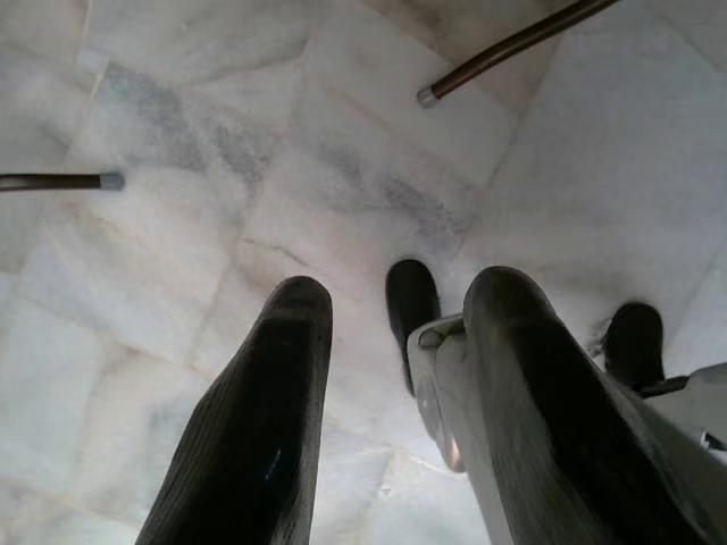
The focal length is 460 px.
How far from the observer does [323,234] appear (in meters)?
0.653

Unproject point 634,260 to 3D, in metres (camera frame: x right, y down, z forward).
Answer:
(0.371, -0.015, 0.643)

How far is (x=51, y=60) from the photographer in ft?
2.176

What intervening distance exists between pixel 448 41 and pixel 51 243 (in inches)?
24.80

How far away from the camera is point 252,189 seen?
655 millimetres

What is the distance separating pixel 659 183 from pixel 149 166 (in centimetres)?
71.2

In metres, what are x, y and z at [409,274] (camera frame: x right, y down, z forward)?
(0.059, 0.004, 0.636)

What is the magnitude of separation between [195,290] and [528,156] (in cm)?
50.1

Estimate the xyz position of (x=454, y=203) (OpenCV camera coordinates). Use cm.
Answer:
(12.2, -9.3, 64.5)

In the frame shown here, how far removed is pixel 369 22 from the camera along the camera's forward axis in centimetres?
64.1

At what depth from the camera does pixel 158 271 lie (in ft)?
2.180

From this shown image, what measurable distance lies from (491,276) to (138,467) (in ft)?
2.433

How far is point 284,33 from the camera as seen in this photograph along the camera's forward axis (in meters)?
0.646

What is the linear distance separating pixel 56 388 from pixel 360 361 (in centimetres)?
44.7

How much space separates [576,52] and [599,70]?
4.0cm

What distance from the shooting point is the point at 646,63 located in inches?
25.00

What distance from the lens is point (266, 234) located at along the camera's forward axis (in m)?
0.656

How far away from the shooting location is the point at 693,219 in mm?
639
